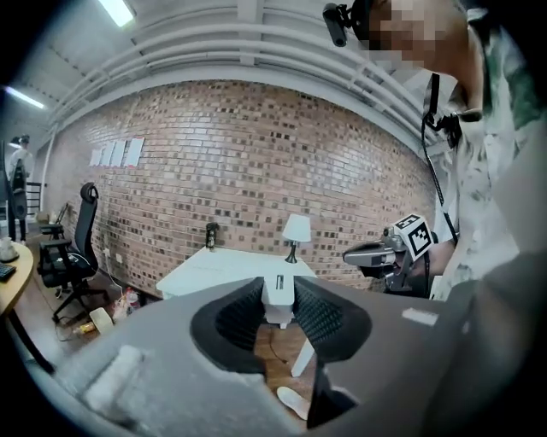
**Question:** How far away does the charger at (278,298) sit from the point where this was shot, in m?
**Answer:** 0.093

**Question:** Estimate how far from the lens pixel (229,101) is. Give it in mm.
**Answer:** 912

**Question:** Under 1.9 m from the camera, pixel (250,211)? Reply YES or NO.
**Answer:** YES

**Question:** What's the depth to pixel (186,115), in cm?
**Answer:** 87.5

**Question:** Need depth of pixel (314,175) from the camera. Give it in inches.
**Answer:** 40.7

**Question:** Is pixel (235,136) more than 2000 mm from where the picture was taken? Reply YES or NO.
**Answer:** NO

